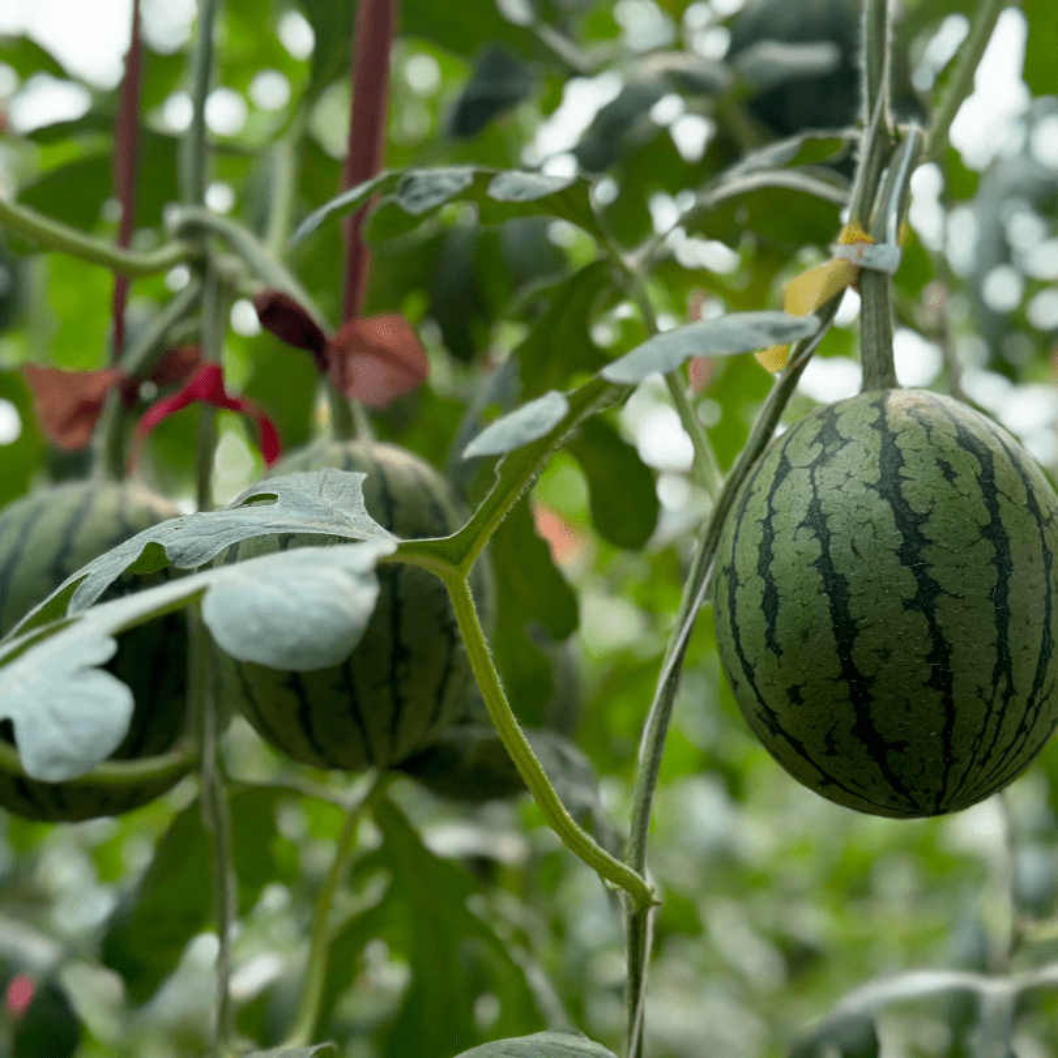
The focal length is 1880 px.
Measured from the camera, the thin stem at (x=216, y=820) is 78.3cm away.
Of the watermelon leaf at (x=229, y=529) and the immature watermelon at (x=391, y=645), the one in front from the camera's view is the watermelon leaf.
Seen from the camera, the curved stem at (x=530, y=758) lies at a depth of 59.7cm.
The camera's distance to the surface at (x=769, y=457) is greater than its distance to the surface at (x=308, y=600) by 15.2cm.
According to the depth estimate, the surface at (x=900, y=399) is 63.9cm from the camera.
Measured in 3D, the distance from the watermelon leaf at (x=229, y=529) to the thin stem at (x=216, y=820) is 23.9cm.
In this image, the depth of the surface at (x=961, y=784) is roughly 61.7cm.
